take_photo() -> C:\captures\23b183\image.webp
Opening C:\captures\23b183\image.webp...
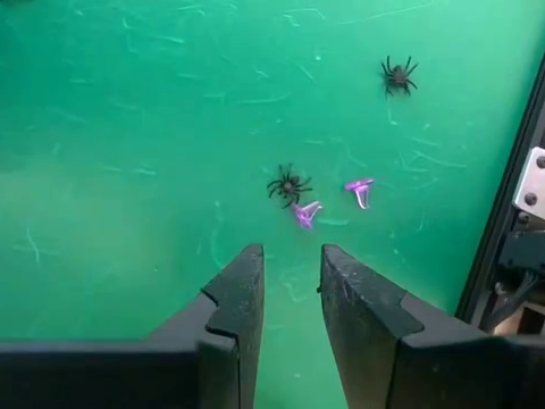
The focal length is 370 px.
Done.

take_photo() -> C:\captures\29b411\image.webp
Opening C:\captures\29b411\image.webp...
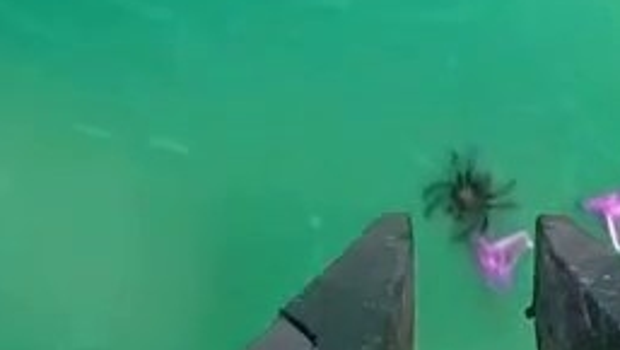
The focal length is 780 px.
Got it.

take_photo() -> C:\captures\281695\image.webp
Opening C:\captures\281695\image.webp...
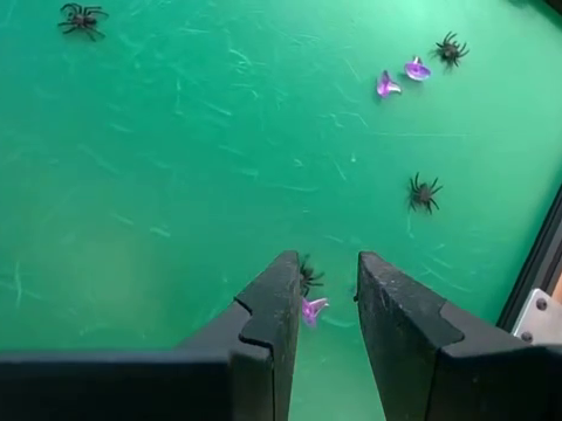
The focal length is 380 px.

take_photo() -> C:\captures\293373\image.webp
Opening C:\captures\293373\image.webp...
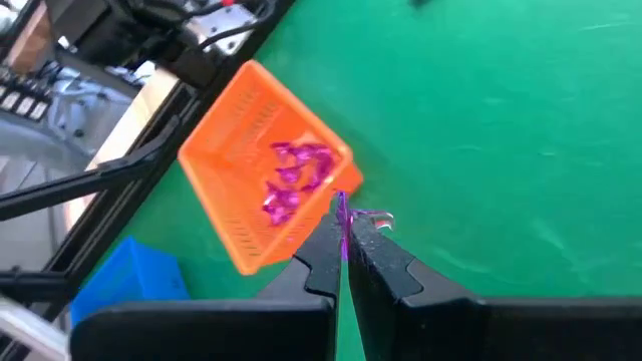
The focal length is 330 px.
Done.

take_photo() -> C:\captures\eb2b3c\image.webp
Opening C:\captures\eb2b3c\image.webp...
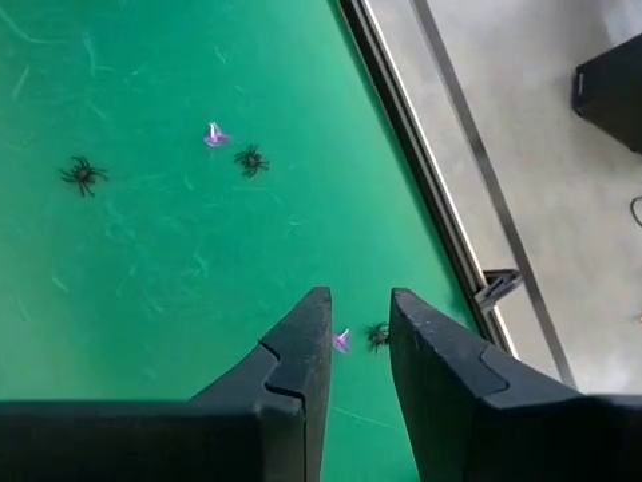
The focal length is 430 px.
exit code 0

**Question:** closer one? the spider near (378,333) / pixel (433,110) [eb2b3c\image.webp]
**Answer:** The spider near (378,333)

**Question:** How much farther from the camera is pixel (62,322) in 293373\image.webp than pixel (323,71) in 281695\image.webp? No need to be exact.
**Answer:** 5 inches

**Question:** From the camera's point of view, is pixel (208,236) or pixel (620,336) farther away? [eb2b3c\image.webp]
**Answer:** Pixel (620,336)

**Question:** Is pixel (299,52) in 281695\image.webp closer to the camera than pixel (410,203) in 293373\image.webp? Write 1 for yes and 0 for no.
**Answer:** 0

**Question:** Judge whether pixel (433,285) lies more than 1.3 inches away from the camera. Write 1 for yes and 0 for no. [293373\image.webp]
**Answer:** 1

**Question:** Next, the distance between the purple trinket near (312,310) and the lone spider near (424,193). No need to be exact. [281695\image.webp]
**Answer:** 5 inches

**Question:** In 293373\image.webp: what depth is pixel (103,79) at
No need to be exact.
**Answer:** 51 inches

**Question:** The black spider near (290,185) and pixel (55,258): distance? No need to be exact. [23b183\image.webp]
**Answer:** 7 inches

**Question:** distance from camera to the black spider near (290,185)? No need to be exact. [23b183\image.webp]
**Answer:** 11 inches

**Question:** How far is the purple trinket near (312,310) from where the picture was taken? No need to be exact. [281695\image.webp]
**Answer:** 11 inches

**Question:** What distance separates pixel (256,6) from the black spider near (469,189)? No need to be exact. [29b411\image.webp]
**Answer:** 4 inches

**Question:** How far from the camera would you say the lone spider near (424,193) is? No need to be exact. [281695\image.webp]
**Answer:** 12 inches

